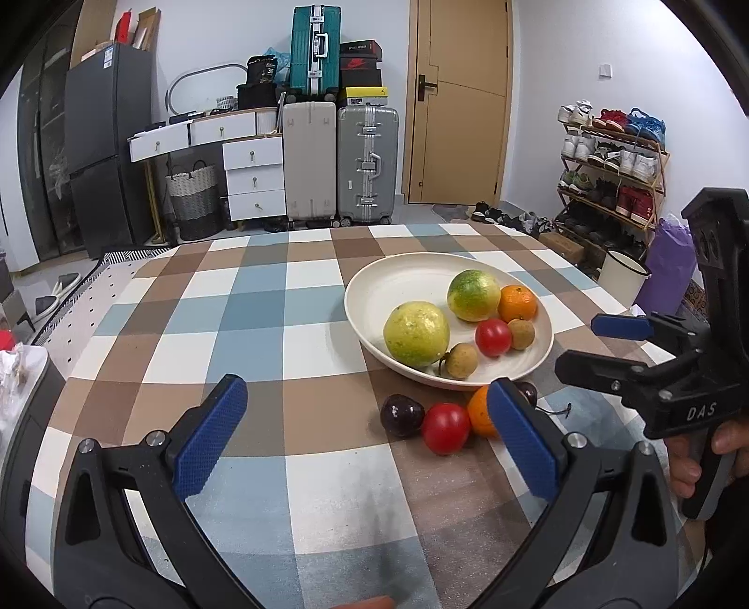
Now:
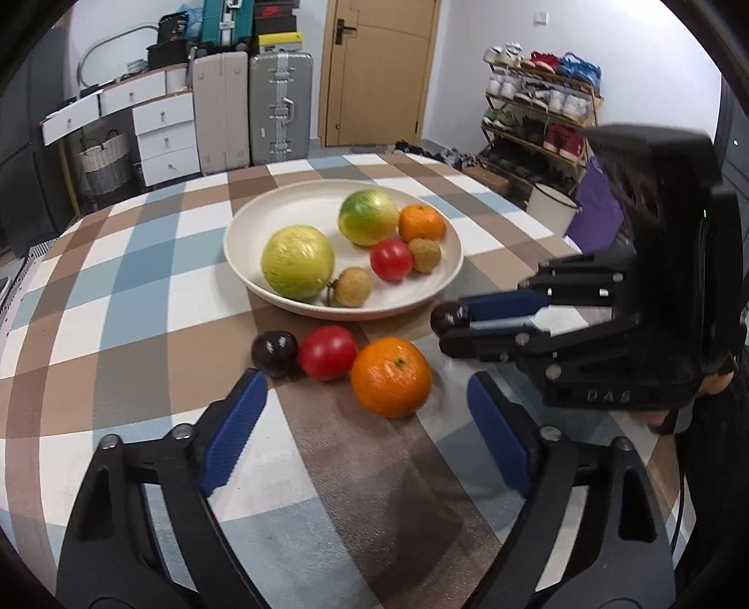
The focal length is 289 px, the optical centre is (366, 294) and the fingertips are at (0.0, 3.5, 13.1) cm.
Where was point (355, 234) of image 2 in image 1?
[463, 312]
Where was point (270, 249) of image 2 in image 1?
[396, 321]
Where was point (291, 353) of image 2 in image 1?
[418, 420]
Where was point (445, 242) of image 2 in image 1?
[537, 322]
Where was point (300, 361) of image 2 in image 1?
[424, 428]
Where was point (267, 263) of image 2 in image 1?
[392, 334]
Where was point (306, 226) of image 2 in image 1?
[426, 302]
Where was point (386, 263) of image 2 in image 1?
[490, 340]
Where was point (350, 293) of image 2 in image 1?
[462, 367]
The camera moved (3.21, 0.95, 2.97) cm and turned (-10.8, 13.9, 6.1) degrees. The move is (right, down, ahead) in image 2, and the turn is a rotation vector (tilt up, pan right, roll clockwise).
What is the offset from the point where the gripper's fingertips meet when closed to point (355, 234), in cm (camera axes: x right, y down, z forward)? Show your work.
Same point in image 1: (463, 312)
Lens distortion: too large to triangulate
Depth ≈ 23.9 cm
Right of the camera = (x - centre x) · depth / focal length = (355 - 366) · 23.9 / 289 = -0.9 cm
Down from the camera = (y - centre y) · depth / focal length = (234 - 294) · 23.9 / 289 = -5.0 cm
From the fingertips = (right, down, depth) - fingertips = (-0.9, -5.0, 23.9) - (0.0, 3.5, 13.1) = (-0.9, -8.5, 10.8) cm
Between the fingers? no
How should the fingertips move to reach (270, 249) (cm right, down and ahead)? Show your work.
Same point in image 1: (396, 321)
Lens distortion: too large to triangulate
Depth ≈ 17.6 cm
Right of the camera ≈ -6.2 cm
Down from the camera ≈ -2.9 cm
From the fingertips = (right, down, depth) - fingertips = (-6.2, -2.9, 17.6) - (0.0, 3.5, 13.1) = (-6.2, -6.4, 4.5) cm
Between the fingers? no
